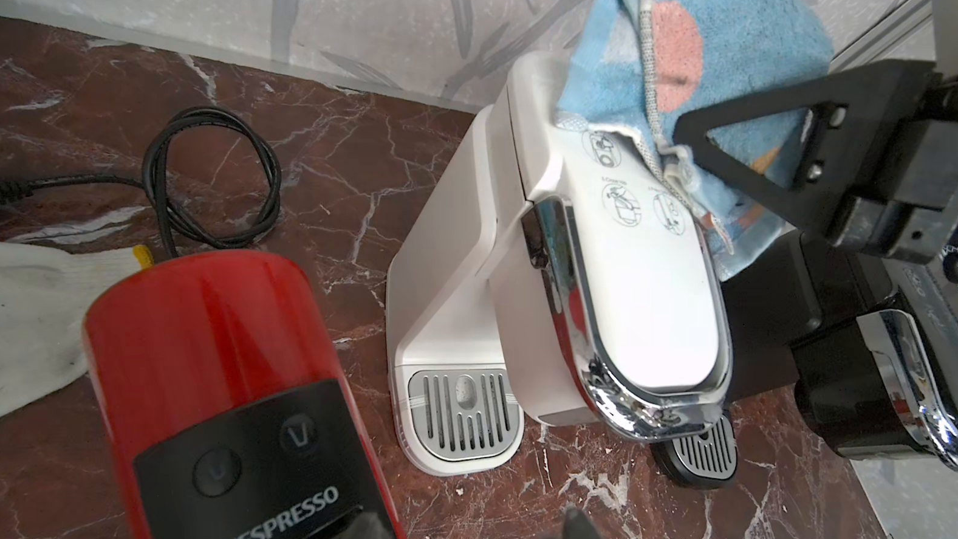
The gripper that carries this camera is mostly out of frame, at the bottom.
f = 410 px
Vertical TCP aim correction toward the red Nespresso machine at [220, 366] (wrist cam) = up
camera range to the red Nespresso machine at [220, 366] (m) = 0.131
tool-frame up/down offset to the blue cloth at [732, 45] (m) = up: 0.102
lateral correction for the blue cloth = right
shift to point the gripper at the white coffee machine at [637, 279] (m) = right: 0.073 and up: 0.014
side shift to align with the red Nespresso machine at [220, 366] (m) = left: 0.081
the blue cloth along-axis distance ahead of gripper (m) = 0.160
